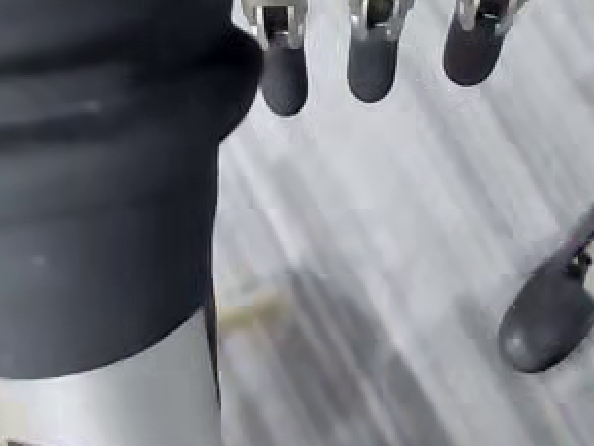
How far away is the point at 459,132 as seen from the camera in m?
0.59

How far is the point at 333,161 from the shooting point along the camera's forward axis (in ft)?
2.15

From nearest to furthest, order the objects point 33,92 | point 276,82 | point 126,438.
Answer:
point 33,92 → point 126,438 → point 276,82

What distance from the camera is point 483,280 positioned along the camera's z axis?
0.59 meters

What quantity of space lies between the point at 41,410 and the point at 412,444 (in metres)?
0.61

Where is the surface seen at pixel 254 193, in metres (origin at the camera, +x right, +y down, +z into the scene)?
(-0.048, -0.034, 0.704)

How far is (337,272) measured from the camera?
2.161 ft

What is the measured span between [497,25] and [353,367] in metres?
0.55

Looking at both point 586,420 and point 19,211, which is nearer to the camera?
point 19,211

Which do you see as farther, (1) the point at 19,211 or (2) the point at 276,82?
(2) the point at 276,82

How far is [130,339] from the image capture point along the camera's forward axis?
6.5cm

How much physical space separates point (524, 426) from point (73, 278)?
603mm

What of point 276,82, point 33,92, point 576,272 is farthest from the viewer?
point 576,272

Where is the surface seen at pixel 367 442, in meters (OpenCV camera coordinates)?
(0.075, 0.232, 0.649)

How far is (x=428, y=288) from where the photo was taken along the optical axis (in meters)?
0.61

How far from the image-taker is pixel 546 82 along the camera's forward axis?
0.56 meters

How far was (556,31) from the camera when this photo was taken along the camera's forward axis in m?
0.56

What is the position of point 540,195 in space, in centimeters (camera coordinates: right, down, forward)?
(23.3, -2.6, 56.4)

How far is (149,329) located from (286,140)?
0.62 meters

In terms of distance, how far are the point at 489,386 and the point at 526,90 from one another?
0.958ft

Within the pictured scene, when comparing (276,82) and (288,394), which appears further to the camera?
(288,394)

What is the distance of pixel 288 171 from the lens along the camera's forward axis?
68.1cm
